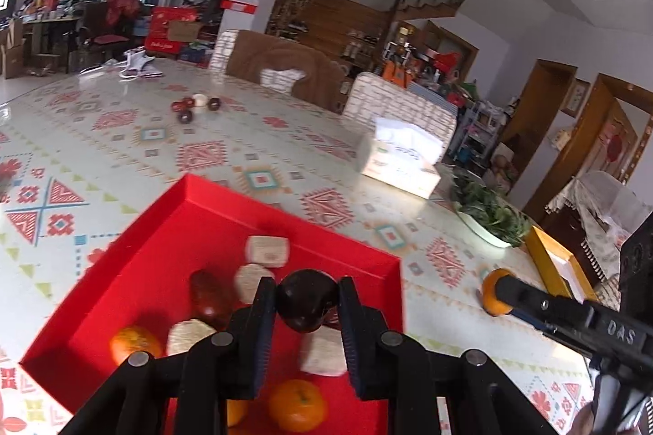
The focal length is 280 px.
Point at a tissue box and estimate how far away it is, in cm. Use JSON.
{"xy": [393, 165], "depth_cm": 44.4}
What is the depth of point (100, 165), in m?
0.27
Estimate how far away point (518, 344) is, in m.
0.27
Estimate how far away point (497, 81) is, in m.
3.57
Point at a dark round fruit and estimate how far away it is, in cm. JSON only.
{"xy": [306, 294], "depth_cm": 11.1}
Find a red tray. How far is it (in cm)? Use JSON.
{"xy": [200, 224], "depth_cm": 25.9}
